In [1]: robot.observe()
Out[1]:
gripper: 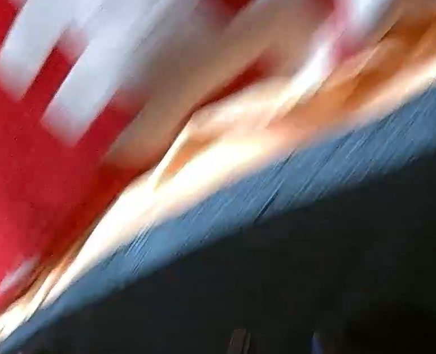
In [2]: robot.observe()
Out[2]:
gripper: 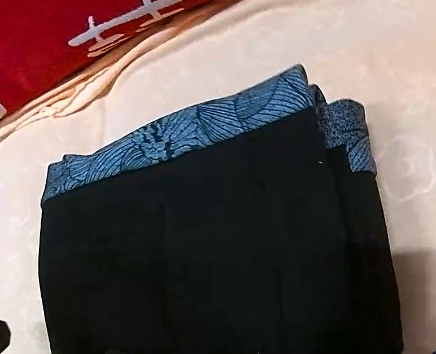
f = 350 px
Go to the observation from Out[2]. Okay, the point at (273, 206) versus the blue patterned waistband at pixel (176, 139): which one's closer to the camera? The point at (273, 206)
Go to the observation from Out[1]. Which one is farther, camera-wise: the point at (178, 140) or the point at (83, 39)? The point at (178, 140)
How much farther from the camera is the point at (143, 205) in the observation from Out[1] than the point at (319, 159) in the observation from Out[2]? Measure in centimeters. 11.9 cm
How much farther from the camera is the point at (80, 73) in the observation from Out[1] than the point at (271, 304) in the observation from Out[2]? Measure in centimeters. 2.8 cm
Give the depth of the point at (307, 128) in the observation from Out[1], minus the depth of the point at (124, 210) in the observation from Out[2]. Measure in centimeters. -3.4 cm
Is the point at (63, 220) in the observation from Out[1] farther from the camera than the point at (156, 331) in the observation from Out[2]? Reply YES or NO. YES
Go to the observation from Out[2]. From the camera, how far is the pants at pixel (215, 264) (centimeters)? 20.0 cm
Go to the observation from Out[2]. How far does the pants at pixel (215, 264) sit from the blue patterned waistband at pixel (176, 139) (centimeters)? 9.4 cm
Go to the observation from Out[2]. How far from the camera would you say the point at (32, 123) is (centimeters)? 48.9 cm
